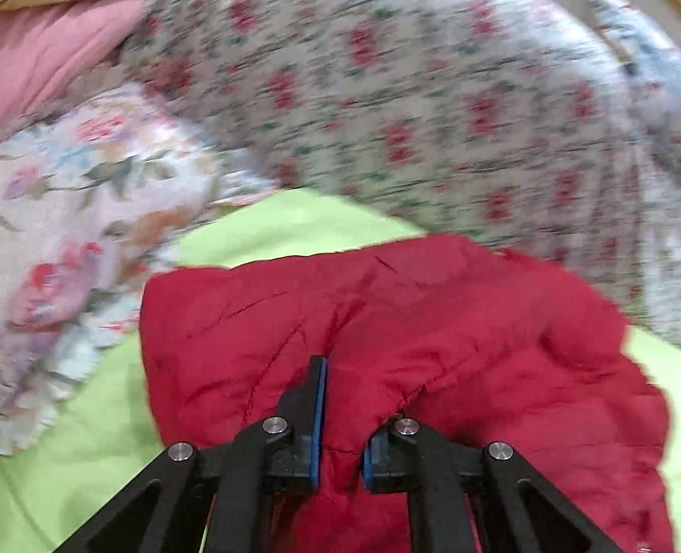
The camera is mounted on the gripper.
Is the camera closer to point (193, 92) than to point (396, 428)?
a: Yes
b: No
b: No
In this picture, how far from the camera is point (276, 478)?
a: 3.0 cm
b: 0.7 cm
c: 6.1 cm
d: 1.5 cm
c: 6.1 cm
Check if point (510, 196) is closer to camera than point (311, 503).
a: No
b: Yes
a: No
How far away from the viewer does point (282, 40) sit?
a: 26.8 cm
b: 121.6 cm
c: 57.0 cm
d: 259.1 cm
a: 26.8 cm
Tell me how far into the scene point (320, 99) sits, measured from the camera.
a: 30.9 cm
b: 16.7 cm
a: 30.9 cm
